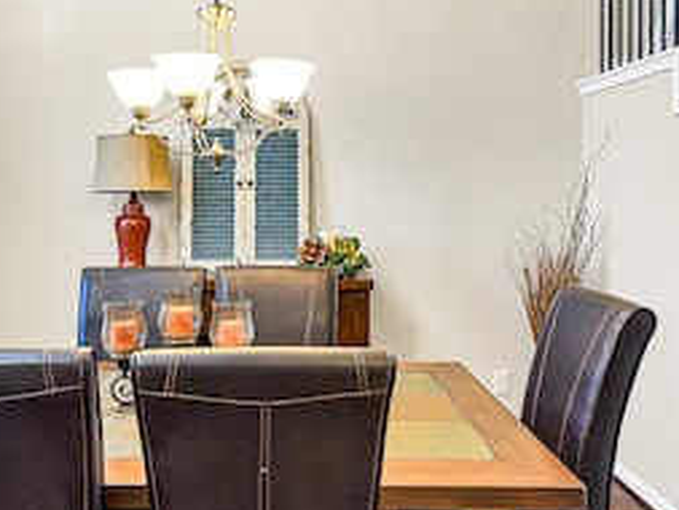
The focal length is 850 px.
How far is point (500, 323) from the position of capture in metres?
4.46

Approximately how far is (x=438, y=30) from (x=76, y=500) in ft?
11.2

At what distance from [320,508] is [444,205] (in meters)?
3.00

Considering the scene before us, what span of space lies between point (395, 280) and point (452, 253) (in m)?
0.32

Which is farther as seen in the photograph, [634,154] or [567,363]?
[634,154]

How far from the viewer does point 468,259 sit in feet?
14.5

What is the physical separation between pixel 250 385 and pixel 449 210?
3.10 meters

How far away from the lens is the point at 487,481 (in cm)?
169

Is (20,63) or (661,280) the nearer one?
(661,280)

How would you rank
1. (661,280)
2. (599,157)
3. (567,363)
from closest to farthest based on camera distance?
(567,363) < (661,280) < (599,157)

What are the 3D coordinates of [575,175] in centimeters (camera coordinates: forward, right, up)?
(442, 120, 41)

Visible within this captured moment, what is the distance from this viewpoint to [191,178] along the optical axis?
4.24 meters

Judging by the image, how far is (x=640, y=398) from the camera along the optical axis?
3.80 metres

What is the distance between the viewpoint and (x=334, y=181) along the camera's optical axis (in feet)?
14.2

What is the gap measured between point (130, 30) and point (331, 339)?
2.25 meters

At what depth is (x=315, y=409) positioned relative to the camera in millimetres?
1444

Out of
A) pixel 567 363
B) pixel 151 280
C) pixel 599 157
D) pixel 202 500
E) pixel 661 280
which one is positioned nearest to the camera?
pixel 202 500

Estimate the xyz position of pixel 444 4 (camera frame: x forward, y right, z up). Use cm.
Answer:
(436, 53, 130)

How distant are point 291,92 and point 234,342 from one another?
2.34ft

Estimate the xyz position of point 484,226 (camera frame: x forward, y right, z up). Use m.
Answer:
(4.42, 0.74, 0.15)

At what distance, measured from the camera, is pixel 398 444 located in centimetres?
192

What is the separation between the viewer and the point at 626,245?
3.89m

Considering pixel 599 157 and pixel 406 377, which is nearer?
pixel 406 377
